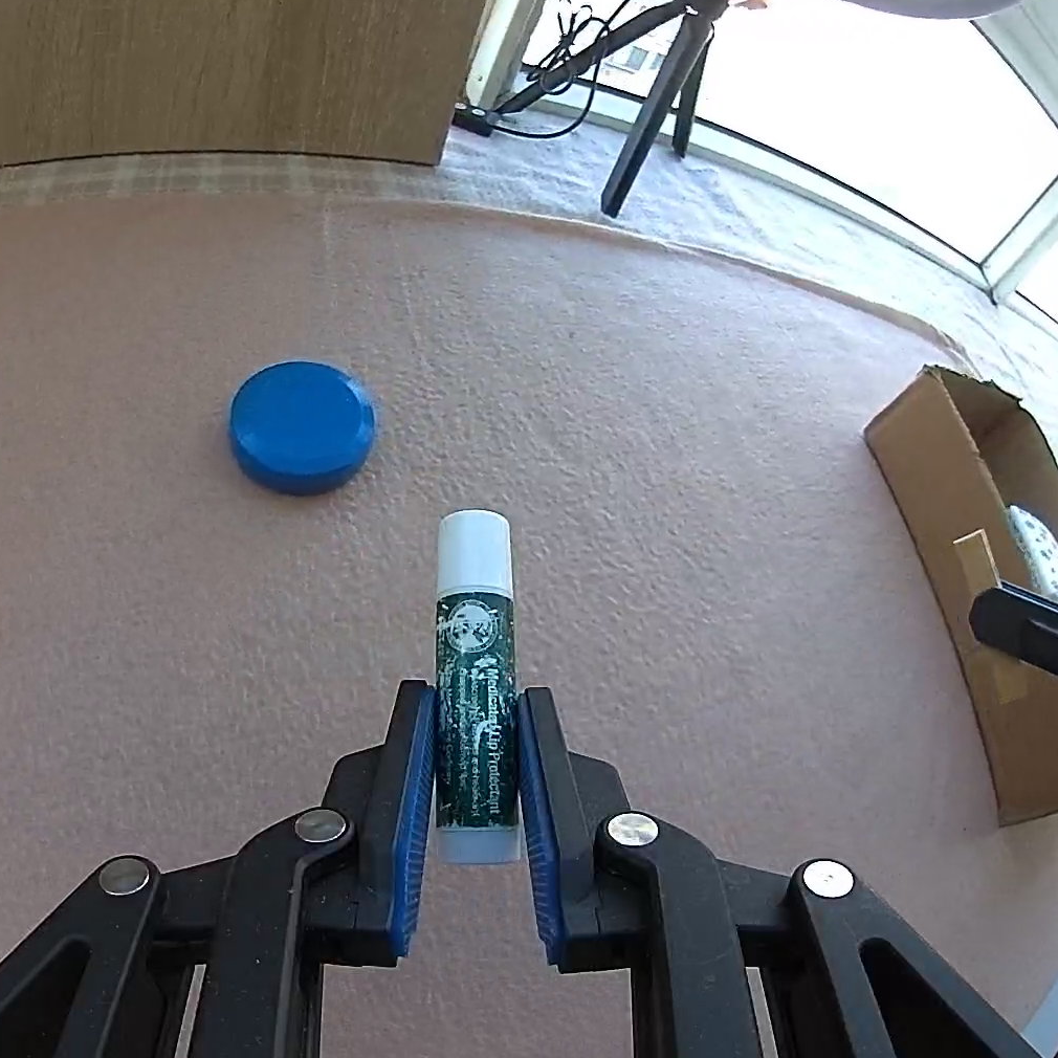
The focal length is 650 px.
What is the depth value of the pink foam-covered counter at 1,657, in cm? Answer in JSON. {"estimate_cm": 14.8}
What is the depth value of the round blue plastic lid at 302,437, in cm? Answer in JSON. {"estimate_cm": 20.0}
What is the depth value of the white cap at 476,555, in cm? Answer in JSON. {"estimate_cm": 13.0}
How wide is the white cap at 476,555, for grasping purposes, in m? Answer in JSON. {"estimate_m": 0.015}
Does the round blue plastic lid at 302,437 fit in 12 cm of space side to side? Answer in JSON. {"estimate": true}
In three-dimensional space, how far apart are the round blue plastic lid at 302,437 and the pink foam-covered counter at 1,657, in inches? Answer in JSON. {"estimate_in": 4.6}
